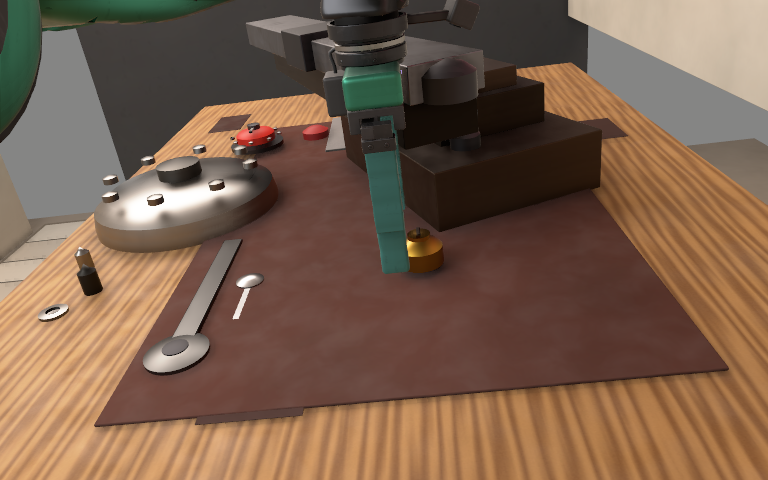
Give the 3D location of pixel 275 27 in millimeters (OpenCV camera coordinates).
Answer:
(-181, -355, 1035)

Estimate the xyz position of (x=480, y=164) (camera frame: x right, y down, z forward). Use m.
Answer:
(0.130, -0.102, 0.835)

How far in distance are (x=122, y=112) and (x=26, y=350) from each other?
211.2cm

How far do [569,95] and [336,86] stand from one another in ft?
3.248

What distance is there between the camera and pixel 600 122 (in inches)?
47.05

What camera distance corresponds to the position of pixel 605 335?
1.985 feet

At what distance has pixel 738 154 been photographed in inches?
117.34

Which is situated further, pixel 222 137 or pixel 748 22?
pixel 222 137

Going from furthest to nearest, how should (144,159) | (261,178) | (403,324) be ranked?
(144,159)
(261,178)
(403,324)

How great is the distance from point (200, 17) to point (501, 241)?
2.041 m

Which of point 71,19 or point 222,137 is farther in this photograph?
point 222,137

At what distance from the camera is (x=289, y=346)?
25.73 inches

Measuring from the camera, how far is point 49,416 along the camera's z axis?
1.983ft

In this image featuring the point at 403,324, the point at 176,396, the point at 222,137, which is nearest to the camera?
the point at 176,396

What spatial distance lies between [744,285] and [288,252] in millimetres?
551

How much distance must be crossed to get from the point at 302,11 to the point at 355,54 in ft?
6.744

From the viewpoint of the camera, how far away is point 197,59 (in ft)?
8.211

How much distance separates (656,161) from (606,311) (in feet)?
1.494

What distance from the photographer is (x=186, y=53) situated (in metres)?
2.492

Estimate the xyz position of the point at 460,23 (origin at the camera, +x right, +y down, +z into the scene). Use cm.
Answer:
(6.6, -18.8, 53.7)

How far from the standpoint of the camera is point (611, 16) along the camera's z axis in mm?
1925

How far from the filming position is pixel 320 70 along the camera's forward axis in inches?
33.36

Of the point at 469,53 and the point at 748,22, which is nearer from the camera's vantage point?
the point at 469,53
